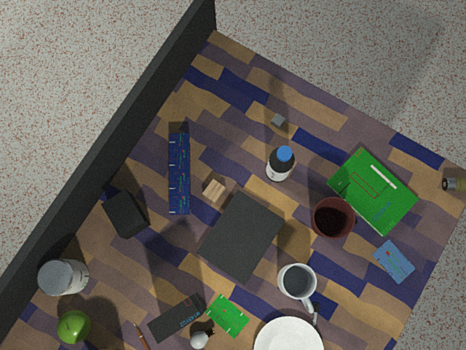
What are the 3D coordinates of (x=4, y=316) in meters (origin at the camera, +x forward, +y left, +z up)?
(0.938, 0.468, -0.290)

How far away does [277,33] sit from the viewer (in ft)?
6.494

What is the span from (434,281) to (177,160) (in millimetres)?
1229

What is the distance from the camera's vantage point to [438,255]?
3.389 feet

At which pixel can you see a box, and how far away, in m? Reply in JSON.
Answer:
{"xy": [177, 318], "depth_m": 0.849}

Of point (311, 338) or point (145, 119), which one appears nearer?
point (311, 338)

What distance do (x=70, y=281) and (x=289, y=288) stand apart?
0.464 m

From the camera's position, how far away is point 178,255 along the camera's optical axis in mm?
1036

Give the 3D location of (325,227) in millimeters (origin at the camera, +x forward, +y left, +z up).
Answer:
(1044, -212, -119)

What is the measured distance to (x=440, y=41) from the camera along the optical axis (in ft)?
6.455

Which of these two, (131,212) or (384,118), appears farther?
(384,118)

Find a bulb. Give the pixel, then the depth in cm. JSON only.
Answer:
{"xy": [201, 338], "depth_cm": 96.7}

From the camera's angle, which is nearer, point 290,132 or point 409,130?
point 290,132

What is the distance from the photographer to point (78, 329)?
37.34 inches

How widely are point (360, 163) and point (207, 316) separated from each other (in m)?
0.491

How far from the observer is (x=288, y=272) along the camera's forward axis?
1.023m

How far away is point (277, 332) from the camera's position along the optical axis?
3.263 ft

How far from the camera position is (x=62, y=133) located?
6.206ft

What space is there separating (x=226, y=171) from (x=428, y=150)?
48.2cm
